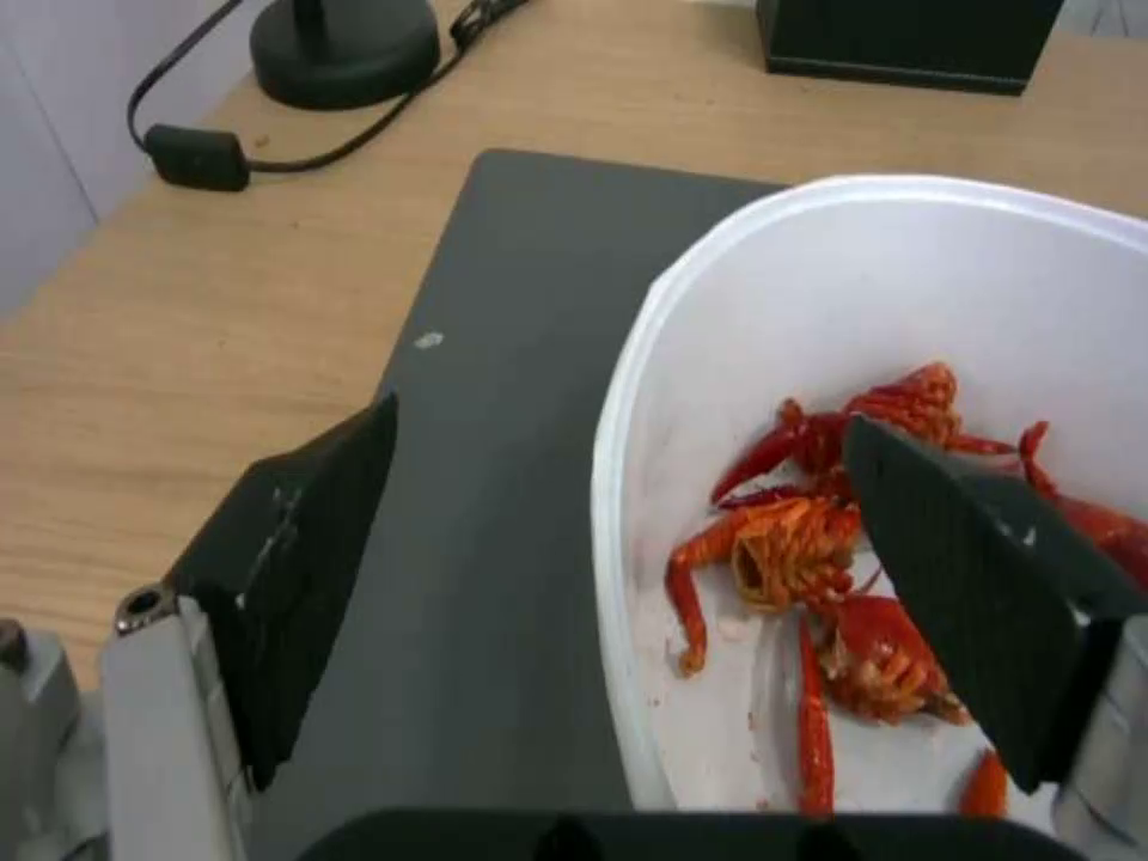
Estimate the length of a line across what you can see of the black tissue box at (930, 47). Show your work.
True size ≈ 20.3 cm
Edge pixels: (764, 47), (1042, 47)
Apparent size = 1042 - 764 = 278 px
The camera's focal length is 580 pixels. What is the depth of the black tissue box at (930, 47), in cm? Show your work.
Distance from the camera = focal length * true size / apparent size = 580 * 20.3 / 278 = 42.4 cm
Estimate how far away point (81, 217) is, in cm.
73.8
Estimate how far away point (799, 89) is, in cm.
45.7
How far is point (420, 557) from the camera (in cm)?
22.9
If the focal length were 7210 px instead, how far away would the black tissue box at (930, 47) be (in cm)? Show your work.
Distance from the camera = focal length * true size / apparent size = 7210 * 20.3 / 278 = 526.5 cm
